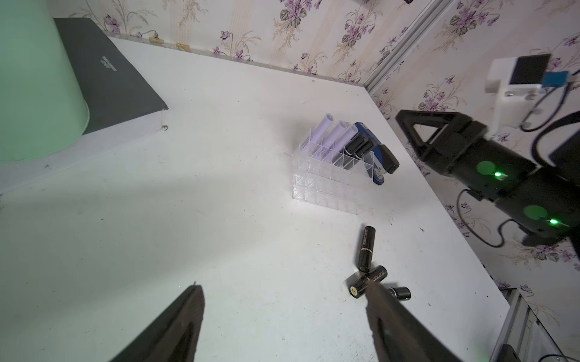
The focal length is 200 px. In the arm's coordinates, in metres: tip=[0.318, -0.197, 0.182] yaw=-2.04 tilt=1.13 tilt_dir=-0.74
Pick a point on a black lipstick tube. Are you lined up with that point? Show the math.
Black lipstick tube: at (367, 243)
Going straight down, the gripper lands at: (210, 310)
Error right in the picture ≈ 0.243 m
Error up in the picture ≈ 0.098 m
Picture right, in the arm's axes = (cos(yaw), sin(yaw)) = (cos(-2.04), sin(-2.04)) = (-0.452, -0.892)
Picture up, in the arm's axes = (-sin(yaw), cos(yaw)) = (0.892, -0.452)
Move = error right * picture right + error up * picture up = 0.243 * (-0.452, -0.892) + 0.098 * (0.892, -0.452) = (-0.022, -0.261) m
Target = tip + move = (0.318, -0.197) + (-0.022, -0.261) = (0.296, -0.458) m
Length of the move = sqrt((-0.022)^2 + (-0.261)^2) = 0.262 m
Lined up (within 0.02 m)? 0.262 >= 0.02, so no
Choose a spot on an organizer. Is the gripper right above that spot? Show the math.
Organizer: at (331, 179)
Going straight down, the gripper lands at: (210, 310)
Error right in the picture ≈ 0.193 m
Error up in the picture ≈ 0.216 m
Picture right, in the arm's axes = (cos(yaw), sin(yaw)) = (cos(-2.04), sin(-2.04)) = (-0.452, -0.892)
Picture up, in the arm's axes = (-sin(yaw), cos(yaw)) = (0.892, -0.452)
Move = error right * picture right + error up * picture up = 0.193 * (-0.452, -0.892) + 0.216 * (0.892, -0.452) = (0.105, -0.270) m
Target = tip + move = (0.318, -0.197) + (0.105, -0.270) = (0.423, -0.467) m
Length of the move = sqrt(0.105^2 + (-0.270)^2) = 0.290 m
Lined up (within 0.02 m)? 0.290 >= 0.02, so no
